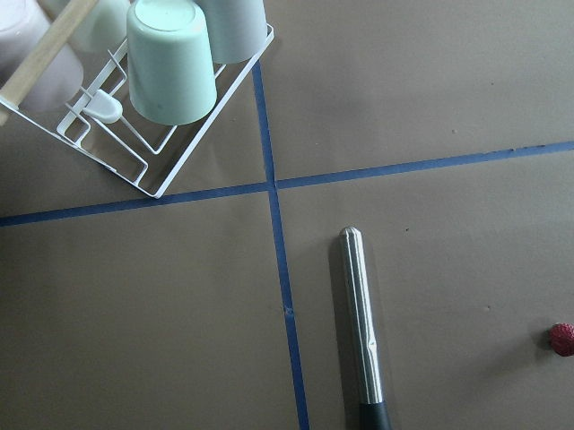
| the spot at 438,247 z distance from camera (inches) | 17.3 |
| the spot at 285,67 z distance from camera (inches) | 18.2 |
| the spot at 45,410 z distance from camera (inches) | 16.4 |
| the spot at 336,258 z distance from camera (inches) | 17.2 |
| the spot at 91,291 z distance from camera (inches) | 17.0 |
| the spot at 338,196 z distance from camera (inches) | 17.5 |
